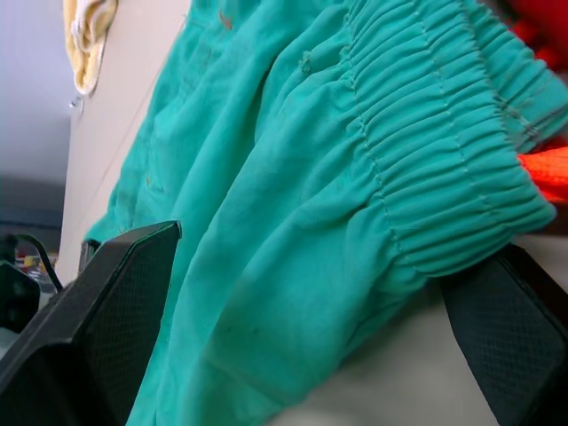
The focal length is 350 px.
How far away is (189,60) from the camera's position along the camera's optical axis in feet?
0.656

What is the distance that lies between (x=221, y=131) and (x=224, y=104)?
2.0 cm

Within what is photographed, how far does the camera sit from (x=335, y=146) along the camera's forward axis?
84 mm

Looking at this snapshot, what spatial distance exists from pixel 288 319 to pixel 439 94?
65mm

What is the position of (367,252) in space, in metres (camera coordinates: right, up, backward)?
(0.017, -0.009, -0.073)

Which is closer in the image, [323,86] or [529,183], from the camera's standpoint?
[529,183]

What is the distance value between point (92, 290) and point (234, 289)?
0.046 metres

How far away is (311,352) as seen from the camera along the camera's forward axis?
0.294 ft

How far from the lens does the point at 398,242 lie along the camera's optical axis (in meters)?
0.070

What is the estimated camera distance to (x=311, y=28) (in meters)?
0.100

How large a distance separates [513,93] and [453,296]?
4.5 centimetres

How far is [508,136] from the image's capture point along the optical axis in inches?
2.42

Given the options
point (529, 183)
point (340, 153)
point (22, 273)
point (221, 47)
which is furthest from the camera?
point (22, 273)

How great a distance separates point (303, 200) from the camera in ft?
0.301

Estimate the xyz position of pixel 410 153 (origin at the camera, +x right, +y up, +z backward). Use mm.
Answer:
(25, 11, -69)

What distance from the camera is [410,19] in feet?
0.238

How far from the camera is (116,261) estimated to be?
6.8 centimetres

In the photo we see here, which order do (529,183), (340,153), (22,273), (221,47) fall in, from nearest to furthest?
(529,183) < (340,153) < (221,47) < (22,273)

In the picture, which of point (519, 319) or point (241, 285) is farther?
point (241, 285)

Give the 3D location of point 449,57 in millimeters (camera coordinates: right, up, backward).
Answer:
(32, 30, -68)

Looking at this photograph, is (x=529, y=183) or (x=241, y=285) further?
(x=241, y=285)

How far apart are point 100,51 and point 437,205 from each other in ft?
2.138

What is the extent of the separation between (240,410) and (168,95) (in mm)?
188
